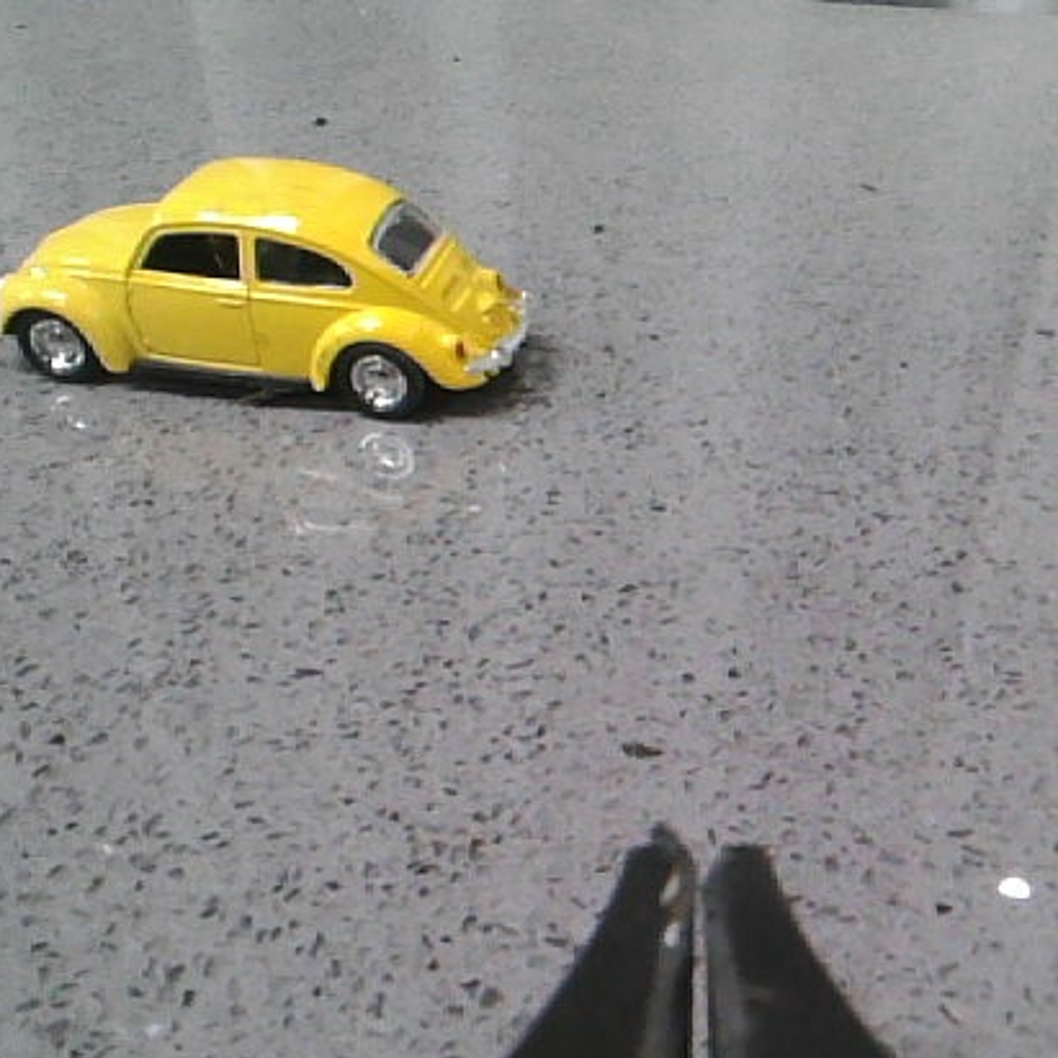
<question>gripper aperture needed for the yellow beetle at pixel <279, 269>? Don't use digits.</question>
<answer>five centimetres</answer>
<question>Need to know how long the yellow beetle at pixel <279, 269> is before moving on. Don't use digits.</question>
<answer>ten centimetres</answer>
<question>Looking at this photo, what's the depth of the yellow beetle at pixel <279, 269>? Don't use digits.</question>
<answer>twenty-five centimetres</answer>
